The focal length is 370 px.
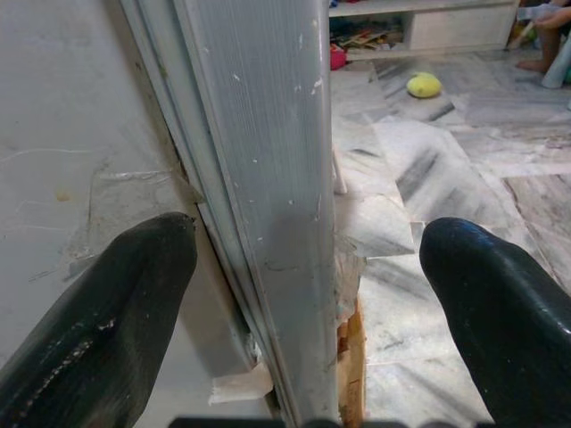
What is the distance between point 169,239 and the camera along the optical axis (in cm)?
8.6

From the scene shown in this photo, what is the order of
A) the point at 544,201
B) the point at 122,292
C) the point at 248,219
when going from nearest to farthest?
the point at 122,292 < the point at 248,219 < the point at 544,201

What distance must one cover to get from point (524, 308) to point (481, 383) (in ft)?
0.074

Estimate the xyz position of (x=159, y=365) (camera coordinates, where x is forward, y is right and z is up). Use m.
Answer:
(0.082, -0.029, -0.035)

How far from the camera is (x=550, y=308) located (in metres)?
0.060

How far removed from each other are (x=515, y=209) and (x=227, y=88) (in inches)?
53.48

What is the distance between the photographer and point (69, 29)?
75mm

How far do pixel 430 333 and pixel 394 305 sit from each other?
0.366 feet

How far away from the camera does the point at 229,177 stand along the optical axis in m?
0.100

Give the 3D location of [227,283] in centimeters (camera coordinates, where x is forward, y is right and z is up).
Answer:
(13.8, -2.3, -2.7)

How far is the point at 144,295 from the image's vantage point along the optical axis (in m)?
0.070

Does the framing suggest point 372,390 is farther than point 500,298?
Yes

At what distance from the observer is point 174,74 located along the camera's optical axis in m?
0.079

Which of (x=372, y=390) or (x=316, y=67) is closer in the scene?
(x=316, y=67)

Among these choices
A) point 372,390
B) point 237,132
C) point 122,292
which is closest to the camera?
point 122,292

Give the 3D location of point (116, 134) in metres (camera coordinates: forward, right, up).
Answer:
(0.089, -0.042, 0.019)

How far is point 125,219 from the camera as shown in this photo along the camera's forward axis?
0.106m

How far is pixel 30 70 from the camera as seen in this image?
78 millimetres

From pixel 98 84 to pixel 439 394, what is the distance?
0.929m

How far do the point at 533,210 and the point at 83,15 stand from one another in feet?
4.597

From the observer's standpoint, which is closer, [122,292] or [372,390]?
[122,292]

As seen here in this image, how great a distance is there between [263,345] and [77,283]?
0.384 feet

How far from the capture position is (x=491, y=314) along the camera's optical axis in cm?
7.1
